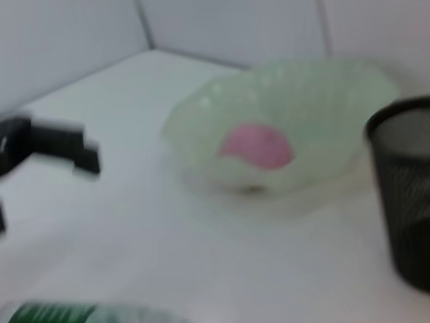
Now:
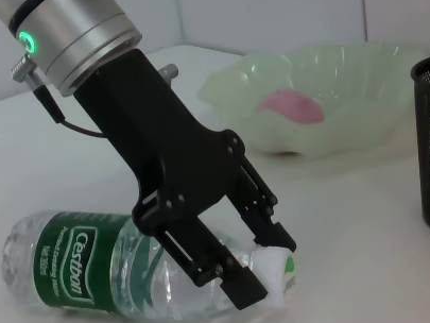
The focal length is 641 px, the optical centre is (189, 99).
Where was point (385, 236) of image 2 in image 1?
[354, 290]
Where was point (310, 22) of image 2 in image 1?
[272, 32]
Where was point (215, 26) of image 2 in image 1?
[178, 33]
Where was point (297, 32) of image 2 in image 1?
[260, 41]
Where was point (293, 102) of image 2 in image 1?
[256, 137]
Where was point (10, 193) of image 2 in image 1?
out of view
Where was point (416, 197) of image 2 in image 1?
[383, 238]
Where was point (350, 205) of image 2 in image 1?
[319, 251]
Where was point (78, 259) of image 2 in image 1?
out of view
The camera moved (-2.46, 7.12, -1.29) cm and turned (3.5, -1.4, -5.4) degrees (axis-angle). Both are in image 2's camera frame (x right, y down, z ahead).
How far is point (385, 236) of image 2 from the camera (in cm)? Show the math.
In image 1: (354, 290)
Lens distortion: small
With the camera's turn undone = (354, 290) rotated by (-3.5, 1.4, 5.4) degrees = (353, 351)
Disparity in y = 351 - 236 = 115 px
Pixels from centre = 351 - 99 = 252 px
Depth = (focal length × move down - pixels from centre × move ahead) / disparity = (641 × 7.12 - 252 × (-1.29)) / 115 = (4563.92 - (-325.08)) / 115 = 4889 / 115 = 42.5 cm
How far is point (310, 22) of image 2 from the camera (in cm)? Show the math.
In image 1: (272, 32)
Lens distortion: small
With the camera's turn undone = (272, 32) rotated by (-3.5, 1.4, 5.4) degrees = (292, 80)
Disparity in y = 80 - 22 = 58 px
Pixels from centre = 80 - 99 = -19 px
Depth = (focal length × move down - pixels from centre × move ahead) / disparity = (641 × 7.12 - (-19) × (-1.29)) / 58 = (4563.92 - 24.51) / 58 = 4539.41 / 58 = 78.3 cm
